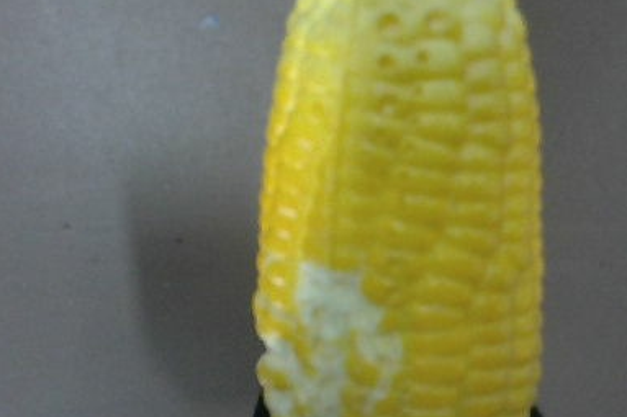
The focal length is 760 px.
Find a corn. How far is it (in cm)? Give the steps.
Pixel: (398, 295)
Opposite edges: (266, 154), (537, 154)
Size in pixels = 537 - 266 = 271 px
Real size ≈ 4.1 cm
Distance from the camera = focal length · real size / size in pixels = 760 · 4.1 / 271 = 11.5 cm
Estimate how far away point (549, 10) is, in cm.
16.4
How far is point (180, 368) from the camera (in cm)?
17.8
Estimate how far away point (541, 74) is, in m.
0.167
